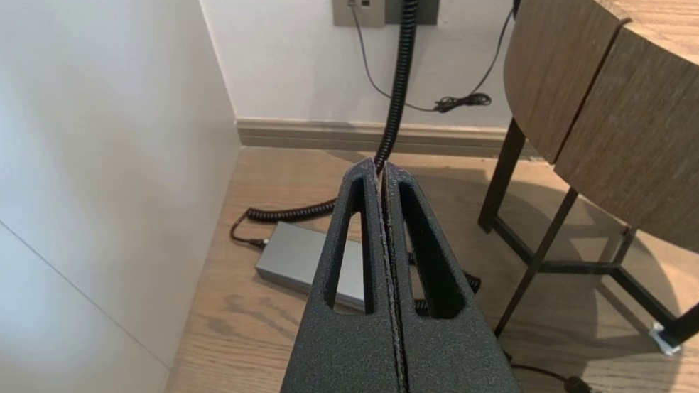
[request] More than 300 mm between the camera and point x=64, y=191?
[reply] Yes
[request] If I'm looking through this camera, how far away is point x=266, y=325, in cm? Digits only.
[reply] 79
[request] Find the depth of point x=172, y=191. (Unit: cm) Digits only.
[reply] 73
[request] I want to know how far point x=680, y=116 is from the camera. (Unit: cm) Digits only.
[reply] 32
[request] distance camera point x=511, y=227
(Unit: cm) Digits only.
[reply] 90
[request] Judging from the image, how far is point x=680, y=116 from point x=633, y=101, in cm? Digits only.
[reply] 3
